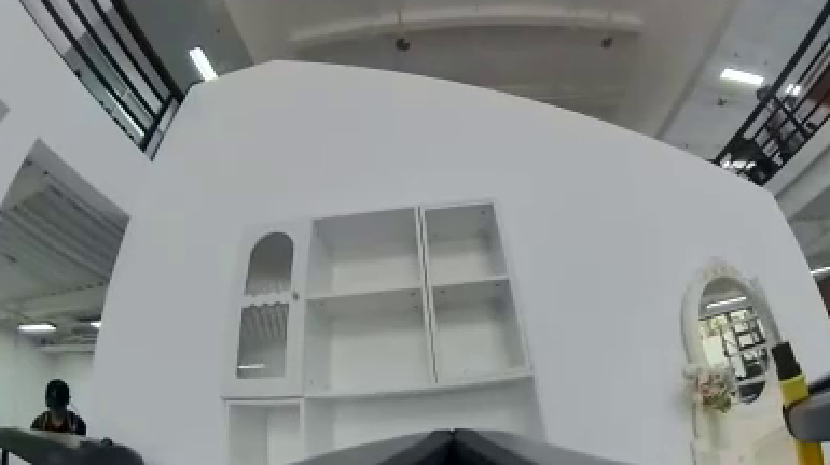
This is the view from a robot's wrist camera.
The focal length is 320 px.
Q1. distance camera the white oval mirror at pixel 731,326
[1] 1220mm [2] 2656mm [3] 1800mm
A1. [1] 1220mm

